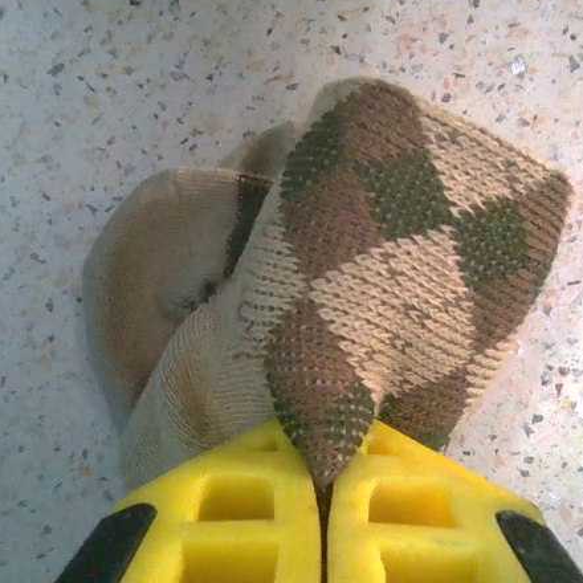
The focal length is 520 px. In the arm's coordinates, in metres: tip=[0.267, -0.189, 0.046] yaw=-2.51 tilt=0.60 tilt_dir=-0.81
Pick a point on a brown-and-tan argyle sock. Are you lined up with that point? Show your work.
Brown-and-tan argyle sock: at (396, 252)
Going straight down, the gripper lands at: (338, 418)
Offset right in the picture: about 0.013 m
Offset up in the picture: about 0.034 m
Picture right, in the arm's axes = (cos(yaw), sin(yaw)) = (cos(-2.51), sin(-2.51)) = (-0.807, -0.590)
Picture up, in the arm's axes = (-sin(yaw), cos(yaw)) = (0.590, -0.807)
Move = offset right * picture right + offset up * picture up = 0.013 * (-0.807, -0.590) + 0.034 * (0.590, -0.807) = (0.010, -0.035) m
Goal = tip + move = (0.267, -0.189) + (0.010, -0.035) = (0.277, -0.224) m
Distance to move = sqrt(0.010^2 + (-0.035)^2) = 0.036 m
Lined up (within 0.02 m)? 0.036 >= 0.02, so no
